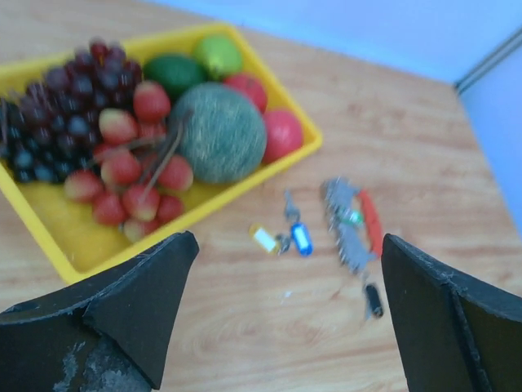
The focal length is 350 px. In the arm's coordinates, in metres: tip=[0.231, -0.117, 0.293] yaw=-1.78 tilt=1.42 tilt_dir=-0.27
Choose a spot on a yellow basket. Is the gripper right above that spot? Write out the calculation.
Yellow basket: at (86, 247)
Going straight down, the gripper lands at: (173, 336)
Gap right in the image ≈ -0.106 m
Gap up in the image ≈ 0.082 m
Image right, in the arm's axes = (cos(yaw), sin(yaw)) = (cos(-1.78), sin(-1.78)) = (-0.208, -0.978)
Image up, in the arm's axes = (-sin(yaw), cos(yaw)) = (0.978, -0.208)
Move = gap right × image right + gap up × image up = -0.106 × (-0.208, -0.978) + 0.082 × (0.978, -0.208) = (0.102, 0.087) m
Goal = tip + move = (0.231, -0.117) + (0.102, 0.087) = (0.333, -0.030) m
Length of the move = √(0.102² + 0.087²) = 0.134 m
Lined up (within 0.02 m)? 0.134 ≥ 0.02, so no
